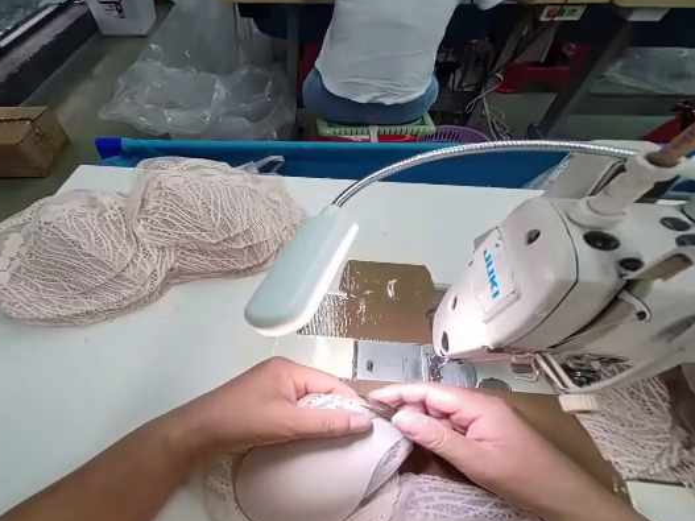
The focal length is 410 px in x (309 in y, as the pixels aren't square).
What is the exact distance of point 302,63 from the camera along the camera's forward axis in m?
1.500

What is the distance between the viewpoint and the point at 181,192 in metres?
0.370

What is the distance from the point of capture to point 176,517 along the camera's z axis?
23.8 cm

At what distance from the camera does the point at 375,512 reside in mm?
251

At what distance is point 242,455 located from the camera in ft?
0.850

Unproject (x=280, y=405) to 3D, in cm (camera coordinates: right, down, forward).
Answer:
(-3.9, 11.5, 23.3)

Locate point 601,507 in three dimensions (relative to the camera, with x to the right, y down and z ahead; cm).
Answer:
(13.3, 17.3, 22.5)

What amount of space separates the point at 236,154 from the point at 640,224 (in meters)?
0.511

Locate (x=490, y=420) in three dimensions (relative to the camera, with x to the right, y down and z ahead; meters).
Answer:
(0.083, 0.125, 0.247)

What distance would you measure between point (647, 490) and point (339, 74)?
1.106 meters

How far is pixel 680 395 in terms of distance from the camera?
0.366 meters

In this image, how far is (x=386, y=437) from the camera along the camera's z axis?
10.35 inches

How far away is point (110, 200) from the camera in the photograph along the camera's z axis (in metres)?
0.356

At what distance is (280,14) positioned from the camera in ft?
4.679

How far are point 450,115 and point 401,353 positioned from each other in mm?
1992

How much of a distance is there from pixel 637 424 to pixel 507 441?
0.172 m
